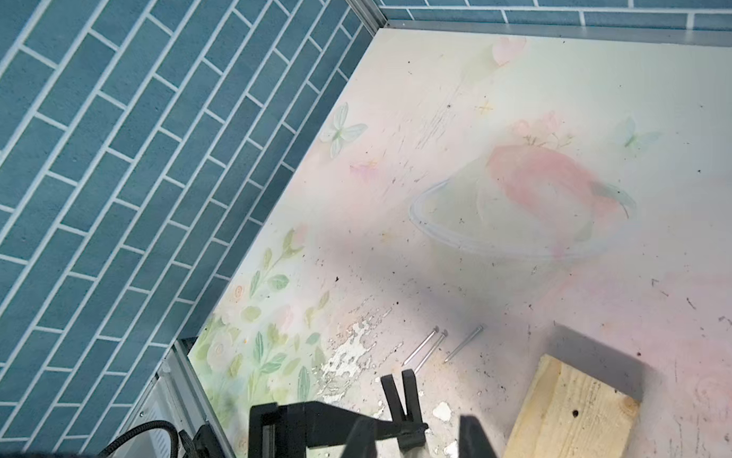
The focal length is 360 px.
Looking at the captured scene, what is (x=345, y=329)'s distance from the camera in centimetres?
50.9

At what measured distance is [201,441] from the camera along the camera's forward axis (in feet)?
1.960

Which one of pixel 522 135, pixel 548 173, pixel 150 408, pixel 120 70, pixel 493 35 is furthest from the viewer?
pixel 150 408

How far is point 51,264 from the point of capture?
2.010ft

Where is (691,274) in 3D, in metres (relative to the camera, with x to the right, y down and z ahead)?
(0.291, 0.038, 0.286)

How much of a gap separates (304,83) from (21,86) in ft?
1.322

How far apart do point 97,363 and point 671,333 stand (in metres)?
0.864

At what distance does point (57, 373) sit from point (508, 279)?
754 millimetres

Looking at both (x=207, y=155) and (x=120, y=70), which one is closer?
(x=120, y=70)

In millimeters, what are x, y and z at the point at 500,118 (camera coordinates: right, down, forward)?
(187, -141, 469)

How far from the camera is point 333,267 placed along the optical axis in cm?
56.6

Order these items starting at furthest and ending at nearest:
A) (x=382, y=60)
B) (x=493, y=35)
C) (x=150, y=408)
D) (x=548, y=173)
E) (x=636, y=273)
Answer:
1. (x=150, y=408)
2. (x=382, y=60)
3. (x=493, y=35)
4. (x=548, y=173)
5. (x=636, y=273)

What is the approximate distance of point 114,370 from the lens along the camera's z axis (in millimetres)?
726

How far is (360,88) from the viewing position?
0.693 meters

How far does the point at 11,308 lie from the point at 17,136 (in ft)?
0.793

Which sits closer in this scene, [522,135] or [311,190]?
[522,135]

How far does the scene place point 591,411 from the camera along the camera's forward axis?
26.9 centimetres

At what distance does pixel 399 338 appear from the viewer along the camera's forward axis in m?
0.450

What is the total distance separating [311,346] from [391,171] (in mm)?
274

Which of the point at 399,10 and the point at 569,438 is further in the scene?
the point at 399,10

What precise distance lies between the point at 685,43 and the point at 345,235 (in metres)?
0.487

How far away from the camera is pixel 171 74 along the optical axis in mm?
611

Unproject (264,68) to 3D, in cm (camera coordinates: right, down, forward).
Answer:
(-18.2, -27.6, 68.7)
